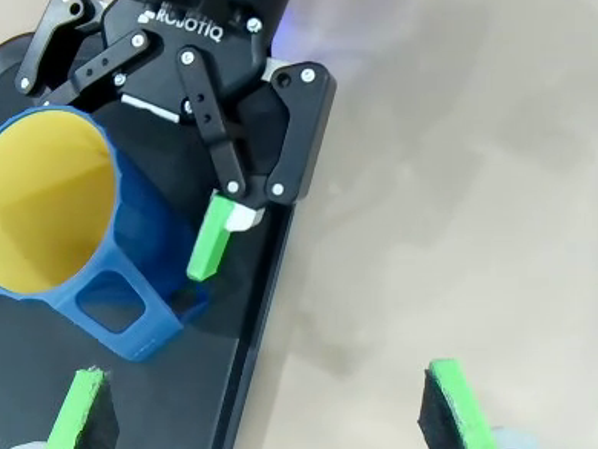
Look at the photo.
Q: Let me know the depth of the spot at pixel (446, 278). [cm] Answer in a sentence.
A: The z-distance from the camera to the spot at pixel (446, 278) is 28.7 cm.
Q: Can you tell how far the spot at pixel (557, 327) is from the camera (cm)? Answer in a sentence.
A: From where the picture was taken, the spot at pixel (557, 327) is about 27.1 cm away.
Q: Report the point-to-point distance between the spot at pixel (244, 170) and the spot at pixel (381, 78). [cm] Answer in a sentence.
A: Going straight from the spot at pixel (244, 170) to the spot at pixel (381, 78) covers 13.0 cm.
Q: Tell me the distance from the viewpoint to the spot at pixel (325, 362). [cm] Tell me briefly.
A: The spot at pixel (325, 362) sits 28.7 cm from the camera.
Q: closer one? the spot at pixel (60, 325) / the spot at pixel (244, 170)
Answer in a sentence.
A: For the spot at pixel (60, 325) versus the spot at pixel (244, 170), closer to the camera is the spot at pixel (244, 170).
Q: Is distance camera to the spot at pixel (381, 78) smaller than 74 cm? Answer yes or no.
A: yes
